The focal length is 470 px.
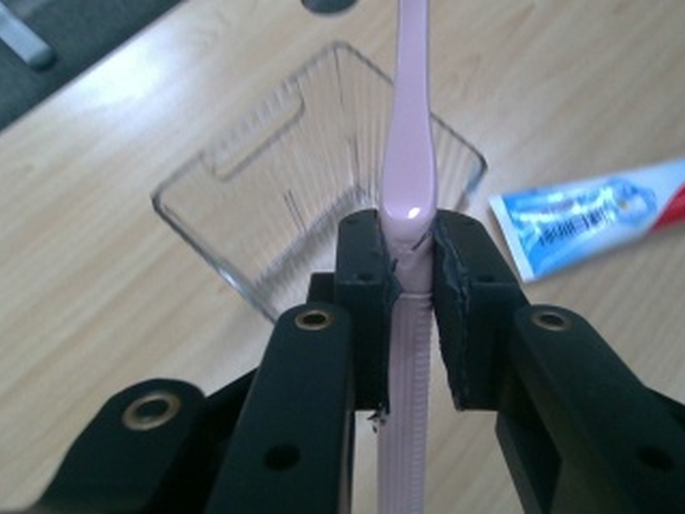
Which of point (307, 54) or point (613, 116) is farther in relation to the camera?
point (307, 54)

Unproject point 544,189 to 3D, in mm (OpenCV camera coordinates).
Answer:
(128, -43, 284)

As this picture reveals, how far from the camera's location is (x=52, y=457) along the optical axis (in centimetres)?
27.0

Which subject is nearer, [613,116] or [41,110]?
[613,116]

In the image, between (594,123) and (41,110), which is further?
(41,110)

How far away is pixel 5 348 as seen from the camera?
29.5 centimetres

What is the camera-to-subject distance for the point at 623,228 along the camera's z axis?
0.860 feet

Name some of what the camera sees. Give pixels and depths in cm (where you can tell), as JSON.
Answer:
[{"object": "clear plastic cup", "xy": [245, 230]}, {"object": "toothpaste tube", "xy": [662, 198], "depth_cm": 26.0}, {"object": "pale pink toothbrush", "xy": [407, 161], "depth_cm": 9.5}]

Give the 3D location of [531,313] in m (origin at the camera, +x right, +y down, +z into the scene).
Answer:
(0.032, 0.010, 0.077)

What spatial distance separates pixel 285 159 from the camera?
0.770 ft

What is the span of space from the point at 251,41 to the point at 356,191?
0.161 m

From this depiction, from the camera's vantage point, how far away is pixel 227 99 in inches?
13.78

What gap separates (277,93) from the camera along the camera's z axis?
204 millimetres

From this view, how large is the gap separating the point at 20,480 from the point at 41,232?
15.2 centimetres

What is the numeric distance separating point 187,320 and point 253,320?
41 millimetres

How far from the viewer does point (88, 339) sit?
0.293 m

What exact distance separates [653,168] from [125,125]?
0.360 meters

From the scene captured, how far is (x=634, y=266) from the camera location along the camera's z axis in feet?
0.904
